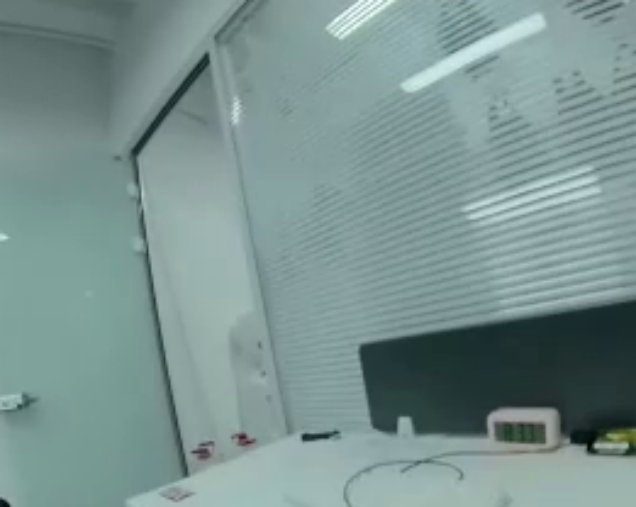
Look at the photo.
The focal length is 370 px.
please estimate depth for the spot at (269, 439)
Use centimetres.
221.1 cm
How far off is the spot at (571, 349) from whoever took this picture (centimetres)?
62.9 cm
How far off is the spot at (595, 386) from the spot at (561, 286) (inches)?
8.3 in
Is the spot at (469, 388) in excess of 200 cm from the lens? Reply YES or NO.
NO
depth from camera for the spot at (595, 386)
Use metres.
0.590 m
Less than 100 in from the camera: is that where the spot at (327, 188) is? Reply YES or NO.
YES
